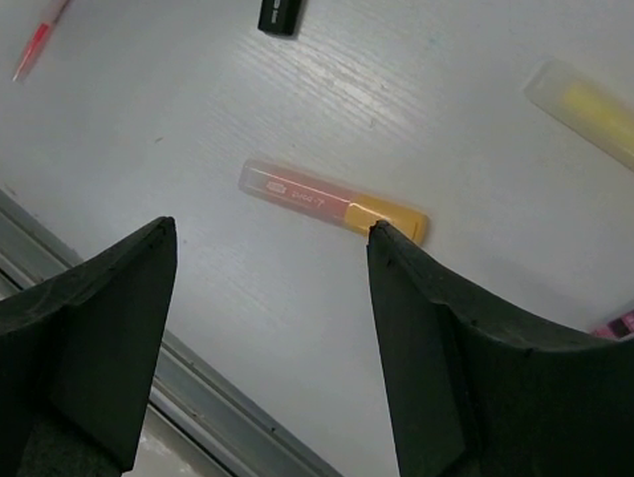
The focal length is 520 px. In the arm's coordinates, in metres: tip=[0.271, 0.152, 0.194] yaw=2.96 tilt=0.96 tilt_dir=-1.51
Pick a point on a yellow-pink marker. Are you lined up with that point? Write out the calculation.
Yellow-pink marker: pixel (330, 201)
Spot straight below the gripper: (373, 208)
Gap right in the image ≈ -0.025 m
Gap up in the image ≈ 0.004 m
Image right, in the arm's axes = (cos(yaw), sin(yaw)) = (cos(2.96), sin(2.96)) = (-0.984, 0.181)
Image up, in the arm's axes = (-sin(yaw), cos(yaw)) = (-0.181, -0.984)
Move = gap right * image right + gap up * image up = -0.025 * (-0.984, 0.181) + 0.004 * (-0.181, -0.984) = (0.024, -0.008) m
Target = tip + move = (0.271, 0.152) + (0.024, -0.008) = (0.295, 0.144) m
Length of the move = sqrt(0.024^2 + (-0.008)^2) = 0.025 m
Lined up (within 0.02 m)? 0.025 >= 0.02, so no
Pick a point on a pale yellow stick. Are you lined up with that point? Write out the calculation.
Pale yellow stick: pixel (624, 136)
Spot straight below the gripper: (373, 208)
Gap right in the image ≈ 0.130 m
Gap up in the image ≈ 0.039 m
Image right, in the arm's axes = (cos(yaw), sin(yaw)) = (cos(2.96), sin(2.96)) = (-0.984, 0.181)
Image up, in the arm's axes = (-sin(yaw), cos(yaw)) = (-0.181, -0.984)
Move = gap right * image right + gap up * image up = 0.130 * (-0.984, 0.181) + 0.039 * (-0.181, -0.984) = (-0.135, -0.015) m
Target = tip + move = (0.271, 0.152) + (-0.135, -0.015) = (0.136, 0.137) m
Length of the move = sqrt((-0.135)^2 + (-0.015)^2) = 0.136 m
Lined up (within 0.02 m)? 0.136 >= 0.02, so no
